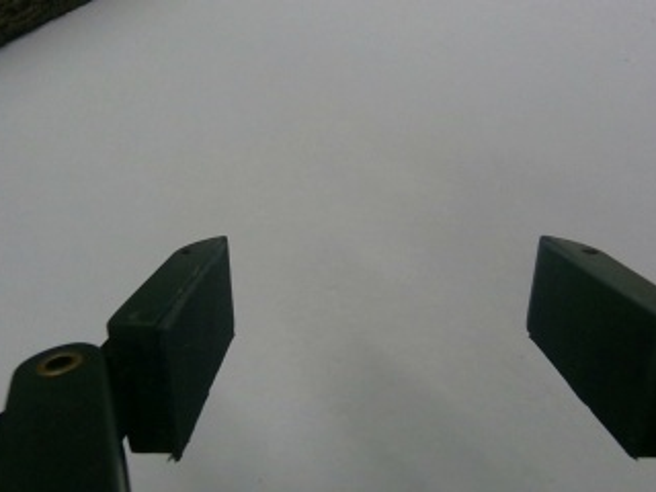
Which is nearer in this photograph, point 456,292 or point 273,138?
point 456,292

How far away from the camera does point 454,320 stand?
0.174 metres

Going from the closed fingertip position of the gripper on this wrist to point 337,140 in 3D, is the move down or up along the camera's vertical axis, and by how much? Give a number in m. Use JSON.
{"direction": "up", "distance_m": 0.062}

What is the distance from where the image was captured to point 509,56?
0.809 ft

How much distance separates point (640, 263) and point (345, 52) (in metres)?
0.194

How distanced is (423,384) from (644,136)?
0.526ft

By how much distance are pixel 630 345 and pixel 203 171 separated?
0.207 meters

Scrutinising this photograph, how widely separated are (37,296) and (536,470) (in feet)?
0.720

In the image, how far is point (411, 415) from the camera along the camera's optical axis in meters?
0.158

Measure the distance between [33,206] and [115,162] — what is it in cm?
4.7

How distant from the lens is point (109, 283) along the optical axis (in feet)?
0.680

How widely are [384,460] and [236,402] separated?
58mm

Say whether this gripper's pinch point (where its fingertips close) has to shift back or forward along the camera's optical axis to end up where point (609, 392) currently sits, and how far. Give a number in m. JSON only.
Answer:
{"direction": "back", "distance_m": 0.035}

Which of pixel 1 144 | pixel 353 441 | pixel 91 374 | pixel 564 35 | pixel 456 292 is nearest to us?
pixel 91 374

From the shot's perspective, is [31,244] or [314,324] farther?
[31,244]

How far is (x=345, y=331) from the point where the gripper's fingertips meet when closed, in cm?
7.2

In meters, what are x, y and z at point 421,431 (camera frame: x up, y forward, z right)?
(-0.065, 0.155, 0.033)

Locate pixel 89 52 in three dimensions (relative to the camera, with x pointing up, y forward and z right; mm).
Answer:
(133, 307, -163)

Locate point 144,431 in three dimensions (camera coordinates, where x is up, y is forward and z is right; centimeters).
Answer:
(-2.9, 7.0, -2.9)

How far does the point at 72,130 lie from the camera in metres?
0.268

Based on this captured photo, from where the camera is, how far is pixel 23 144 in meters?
0.267

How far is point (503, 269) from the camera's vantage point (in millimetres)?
182

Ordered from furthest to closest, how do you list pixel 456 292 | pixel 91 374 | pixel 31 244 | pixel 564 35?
pixel 564 35, pixel 31 244, pixel 456 292, pixel 91 374

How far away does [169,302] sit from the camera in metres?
0.072

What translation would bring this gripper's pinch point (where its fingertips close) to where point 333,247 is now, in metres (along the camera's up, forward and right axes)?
(0.006, 0.088, -0.009)

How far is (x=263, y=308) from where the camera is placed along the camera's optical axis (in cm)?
18.9

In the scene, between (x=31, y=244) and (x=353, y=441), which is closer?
(x=353, y=441)
